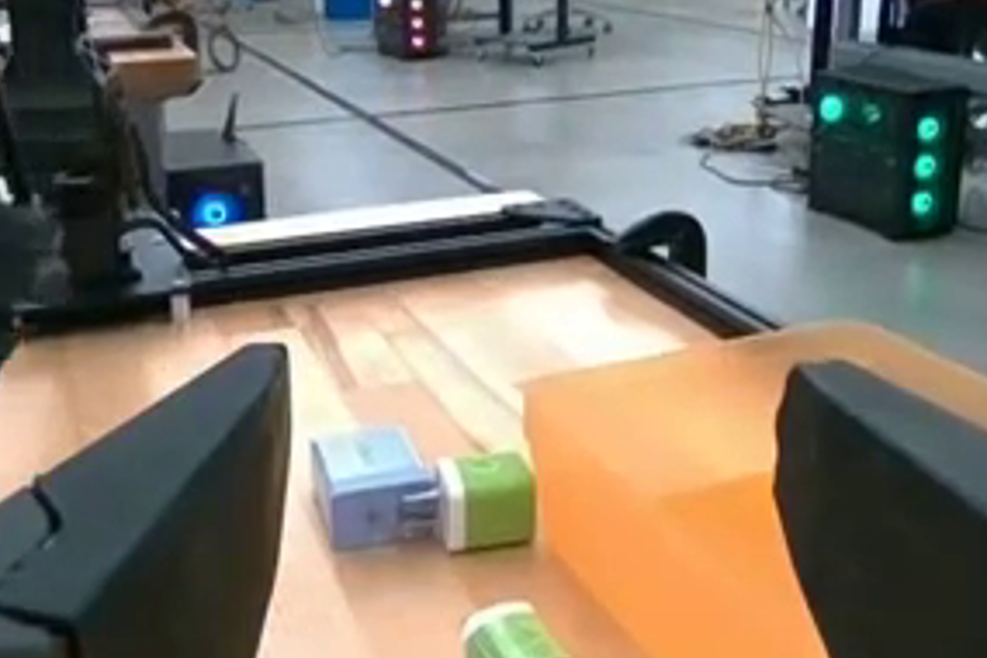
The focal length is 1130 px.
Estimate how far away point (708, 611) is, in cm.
36.6
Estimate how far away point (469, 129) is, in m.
4.98
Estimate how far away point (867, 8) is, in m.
3.89
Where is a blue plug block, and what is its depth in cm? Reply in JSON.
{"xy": [375, 479], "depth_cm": 48.5}
